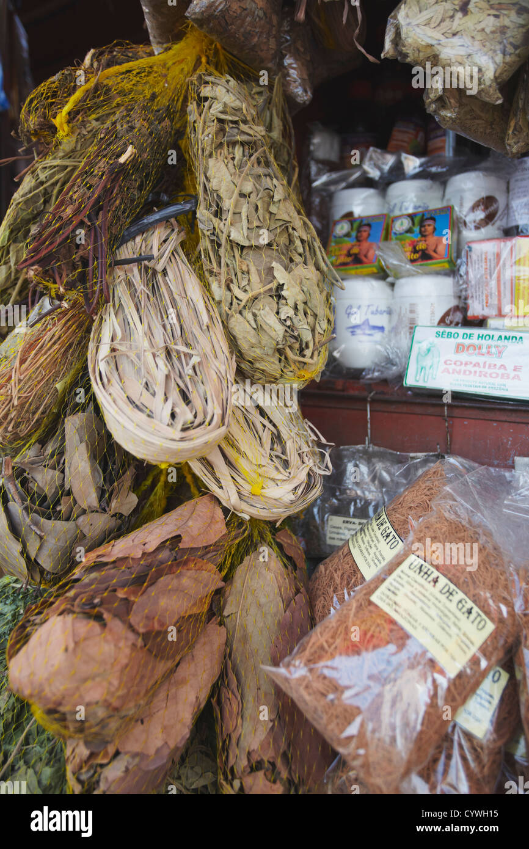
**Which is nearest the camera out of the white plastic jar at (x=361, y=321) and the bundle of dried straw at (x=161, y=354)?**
The bundle of dried straw is in front.

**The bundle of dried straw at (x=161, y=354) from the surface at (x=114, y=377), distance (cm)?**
Approximately 3.9 cm.

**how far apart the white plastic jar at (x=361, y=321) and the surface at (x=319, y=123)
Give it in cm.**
That's roughly 30.1 cm.

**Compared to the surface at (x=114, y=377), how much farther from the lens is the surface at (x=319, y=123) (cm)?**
By about 35.0 cm.

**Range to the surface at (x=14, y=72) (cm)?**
84.7 cm, roughly.

